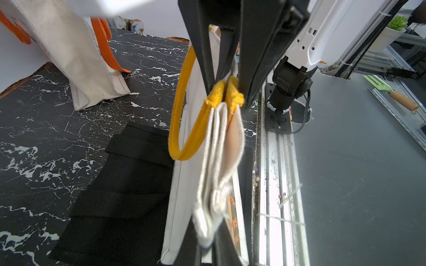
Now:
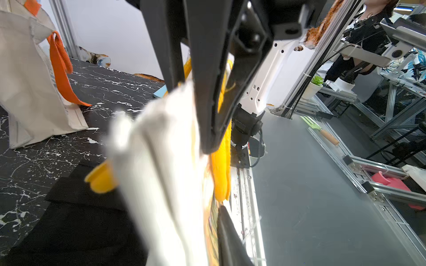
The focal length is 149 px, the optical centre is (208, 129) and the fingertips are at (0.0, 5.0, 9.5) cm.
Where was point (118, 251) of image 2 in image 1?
[162, 198]
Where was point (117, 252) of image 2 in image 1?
[162, 199]
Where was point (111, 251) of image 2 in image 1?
[158, 197]
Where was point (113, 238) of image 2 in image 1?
[159, 187]
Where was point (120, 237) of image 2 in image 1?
[164, 188]
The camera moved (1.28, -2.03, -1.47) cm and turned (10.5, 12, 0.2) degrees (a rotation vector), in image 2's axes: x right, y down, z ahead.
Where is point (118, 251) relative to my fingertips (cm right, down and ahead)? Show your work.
Match in image 1: (162, 198)
Lens distortion: small
With the camera's turn undone = (162, 198) rotated by (-10.5, -12, -0.2) degrees = (117, 245)
Disparity in y = 245 - 251 = -6 px, too small to triangulate
Estimated depth ≈ 25.3 cm
Right of the camera ≈ -15.3 cm
Down from the camera ≈ 19.4 cm
Offset = (right, down, depth) - fingertips = (-15.3, 19.4, 25.3) - (0.0, 5.0, 9.5) = (-15.3, 14.4, 15.8) cm
If I closed now, would that point be between the fingertips? no
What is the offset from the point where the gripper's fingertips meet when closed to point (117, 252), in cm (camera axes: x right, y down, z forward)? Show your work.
Match in image 1: (162, 199)
Lens distortion: small
With the camera's turn undone = (162, 199) rotated by (-10.5, -12, -0.2) degrees = (117, 246)
Disparity in y = 246 - 252 = -6 px, too small to triangulate
Estimated depth ≈ 25.2 cm
Right of the camera ≈ -15.3 cm
Down from the camera ≈ 19.6 cm
Offset = (right, down, depth) - fingertips = (-15.3, 19.6, 25.2) - (0.0, 5.0, 9.5) = (-15.3, 14.6, 15.7) cm
If I closed now, would that point be between the fingertips? no
